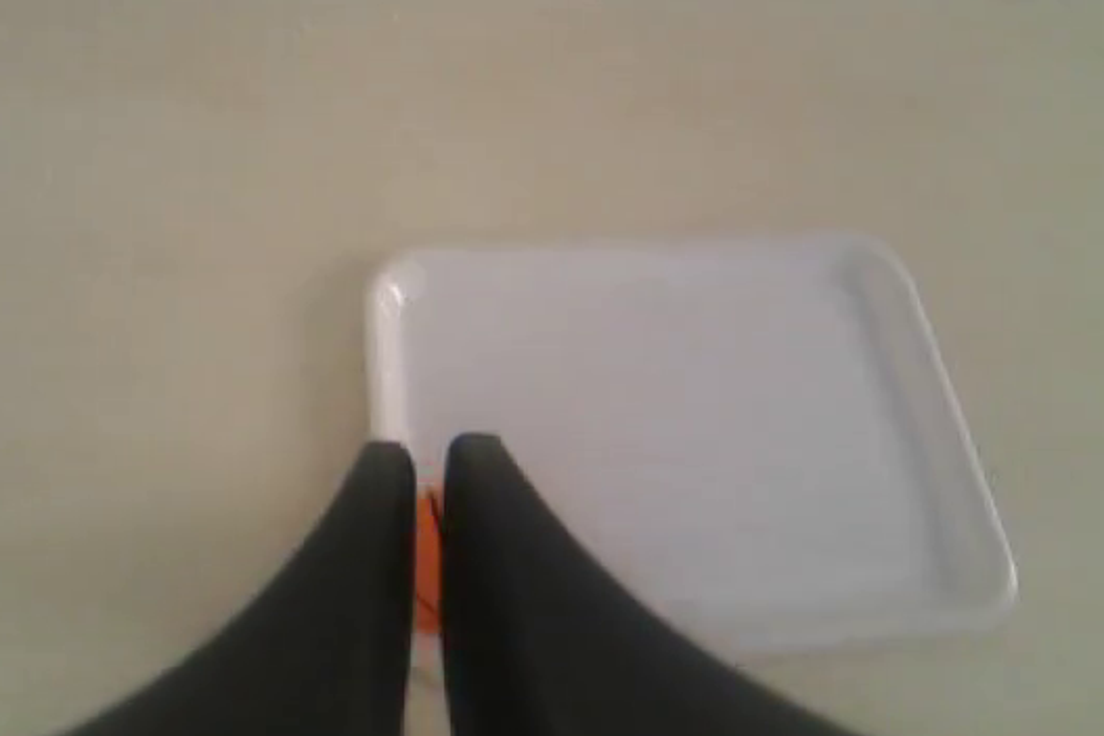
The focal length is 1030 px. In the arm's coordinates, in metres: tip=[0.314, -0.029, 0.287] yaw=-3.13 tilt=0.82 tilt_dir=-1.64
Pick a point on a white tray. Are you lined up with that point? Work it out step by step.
White tray: pixel (686, 437)
Where the gripper would land if lowered vertically: (366, 729)
Offset right in the image ≈ 0.141 m
Offset up in the image ≈ 0.122 m
Image right, in the arm's axes = (cos(yaw), sin(yaw)) = (cos(-3.13), sin(-3.13)) = (-1.000, -0.012)
Image up, in the arm's axes = (-sin(yaw), cos(yaw)) = (0.012, -1.000)
Move = offset right × image right + offset up × image up = 0.141 × (-1.000, -0.012) + 0.122 × (0.012, -1.000) = (-0.140, -0.124) m
Goal = tip + move = (0.314, -0.029) + (-0.140, -0.124) = (0.174, -0.153) m
Distance to move = √((-0.140)² + (-0.124)²) = 0.187 m
Lined up (within 0.02 m)? 0.187 ≥ 0.02, so no
